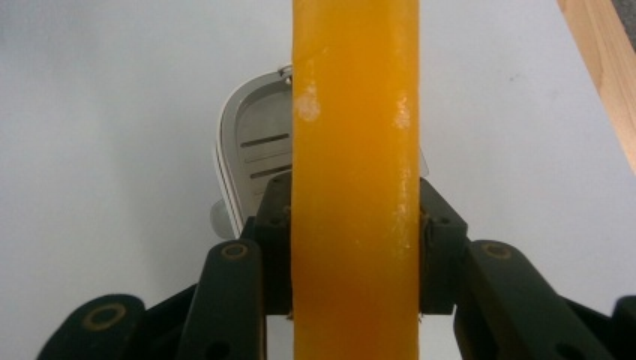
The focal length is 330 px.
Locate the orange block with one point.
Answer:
(356, 180)

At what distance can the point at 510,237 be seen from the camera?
20.6 cm

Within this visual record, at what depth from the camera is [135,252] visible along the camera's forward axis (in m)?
0.193

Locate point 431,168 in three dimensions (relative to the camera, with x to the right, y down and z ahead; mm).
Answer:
(73, -7, 209)

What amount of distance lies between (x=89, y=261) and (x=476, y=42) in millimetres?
282

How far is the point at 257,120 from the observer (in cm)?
16.0

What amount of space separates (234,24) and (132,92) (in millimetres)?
78

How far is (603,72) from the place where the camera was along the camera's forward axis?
0.238 metres

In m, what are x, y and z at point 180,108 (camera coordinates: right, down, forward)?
(-0.086, -0.044, 0.203)

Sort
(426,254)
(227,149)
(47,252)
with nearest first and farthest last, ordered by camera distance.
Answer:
1. (426,254)
2. (227,149)
3. (47,252)

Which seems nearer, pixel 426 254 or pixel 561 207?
pixel 426 254

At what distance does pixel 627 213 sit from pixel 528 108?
0.094 metres

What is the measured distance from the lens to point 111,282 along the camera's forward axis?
19.1 centimetres

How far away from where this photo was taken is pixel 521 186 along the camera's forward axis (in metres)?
0.210

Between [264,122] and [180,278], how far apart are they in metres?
0.108

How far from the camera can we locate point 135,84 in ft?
0.668

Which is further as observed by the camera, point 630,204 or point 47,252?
point 630,204

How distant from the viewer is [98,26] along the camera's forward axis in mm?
206
